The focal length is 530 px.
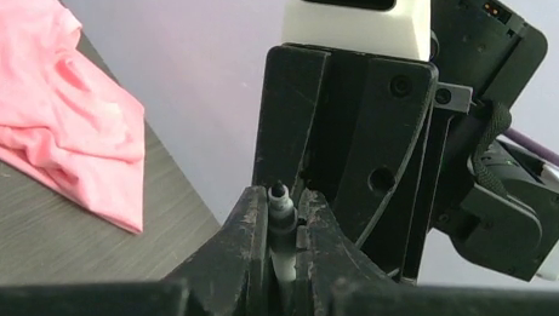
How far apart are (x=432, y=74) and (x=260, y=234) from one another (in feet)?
0.298

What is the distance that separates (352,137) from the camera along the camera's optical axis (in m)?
0.183

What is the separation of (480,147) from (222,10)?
18.92 inches

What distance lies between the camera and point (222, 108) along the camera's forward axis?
2.263ft

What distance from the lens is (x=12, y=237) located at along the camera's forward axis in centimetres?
38.3

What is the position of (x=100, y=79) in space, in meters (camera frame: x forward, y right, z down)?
(0.599, -0.205, -0.091)

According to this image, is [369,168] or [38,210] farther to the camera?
[38,210]

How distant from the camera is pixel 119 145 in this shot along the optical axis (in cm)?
54.7

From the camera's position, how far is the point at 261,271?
9.1 cm

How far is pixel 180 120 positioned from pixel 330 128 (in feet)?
1.757

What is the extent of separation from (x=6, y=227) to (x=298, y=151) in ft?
0.969

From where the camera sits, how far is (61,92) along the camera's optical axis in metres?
0.513

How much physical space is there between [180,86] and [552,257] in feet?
1.694

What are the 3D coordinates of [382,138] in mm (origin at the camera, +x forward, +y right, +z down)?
(171, 34, -6)

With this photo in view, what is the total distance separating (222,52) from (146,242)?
275mm

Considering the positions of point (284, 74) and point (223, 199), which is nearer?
point (284, 74)

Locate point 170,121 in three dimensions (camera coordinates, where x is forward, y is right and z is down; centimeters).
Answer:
(70.1, -14.5, -4.9)

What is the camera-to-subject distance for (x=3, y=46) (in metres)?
0.451

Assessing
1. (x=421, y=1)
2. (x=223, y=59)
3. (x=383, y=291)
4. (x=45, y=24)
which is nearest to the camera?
(x=383, y=291)

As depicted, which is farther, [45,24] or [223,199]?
[223,199]

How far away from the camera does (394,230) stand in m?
0.190

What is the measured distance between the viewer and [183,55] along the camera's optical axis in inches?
26.98

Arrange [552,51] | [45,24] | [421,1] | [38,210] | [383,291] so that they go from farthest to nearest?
[552,51] > [45,24] > [38,210] > [421,1] > [383,291]
